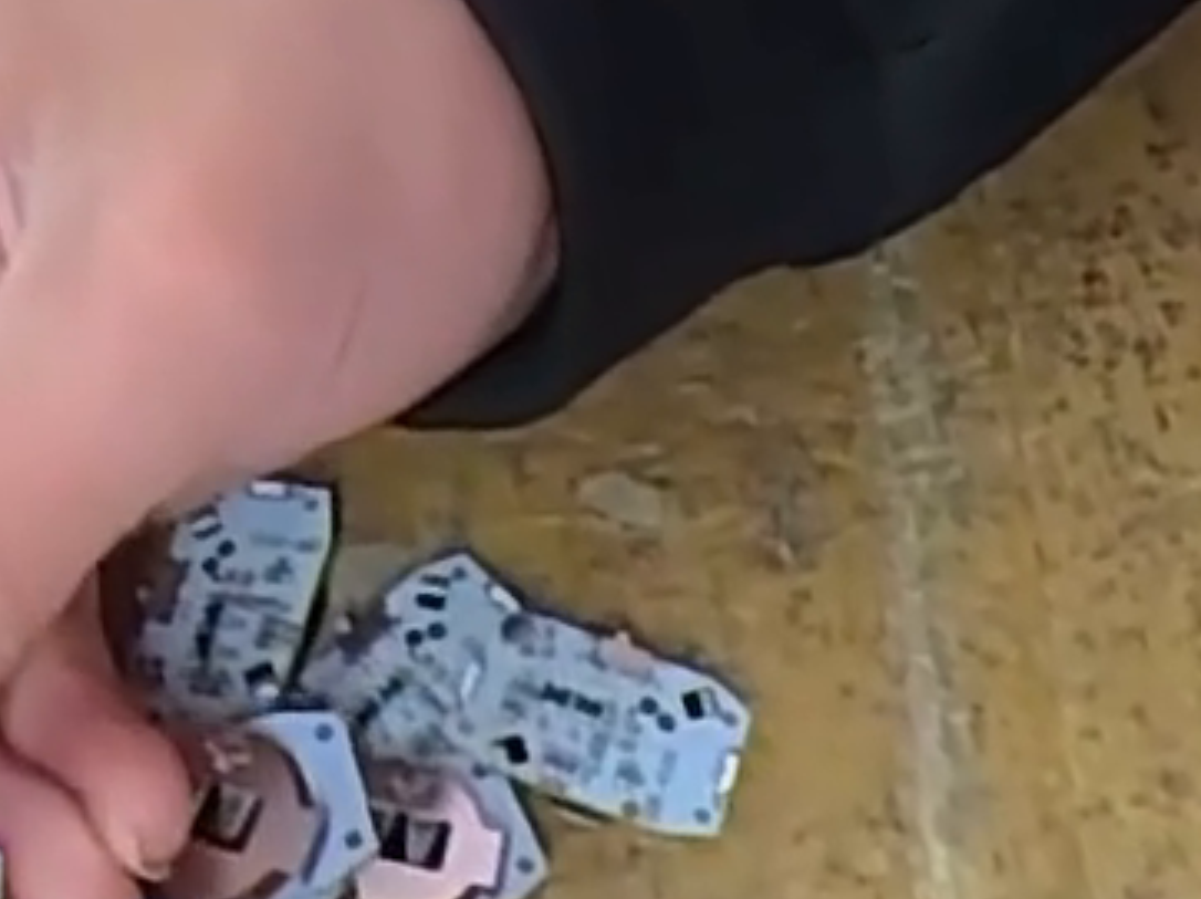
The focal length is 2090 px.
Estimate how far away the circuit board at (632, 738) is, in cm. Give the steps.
Opposite edges: (481, 693), (741, 769)
True span: about 2.8 cm
Apparent span = sqrt((741 - 481)^2 + (769 - 693)^2) = 271 px
Distance from the camera = focal length * true span / apparent span = 2090 * 2.8 / 271 = 21.6 cm
